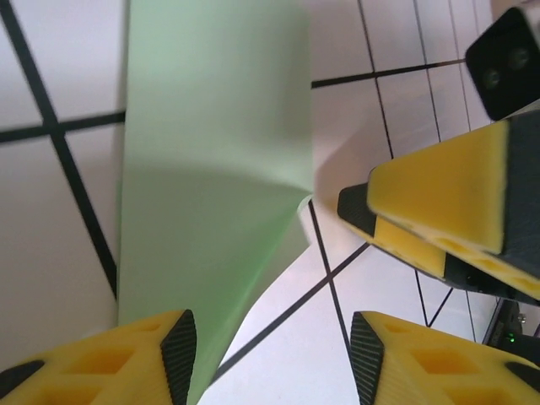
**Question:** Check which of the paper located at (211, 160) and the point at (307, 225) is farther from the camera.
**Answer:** The point at (307, 225).

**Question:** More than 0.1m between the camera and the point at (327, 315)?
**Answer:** Yes.

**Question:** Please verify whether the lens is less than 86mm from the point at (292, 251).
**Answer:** No.

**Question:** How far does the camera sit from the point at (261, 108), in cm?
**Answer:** 15.2cm.

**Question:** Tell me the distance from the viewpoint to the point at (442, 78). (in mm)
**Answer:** 321mm.

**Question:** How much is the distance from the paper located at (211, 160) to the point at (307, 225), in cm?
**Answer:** 6.4cm.

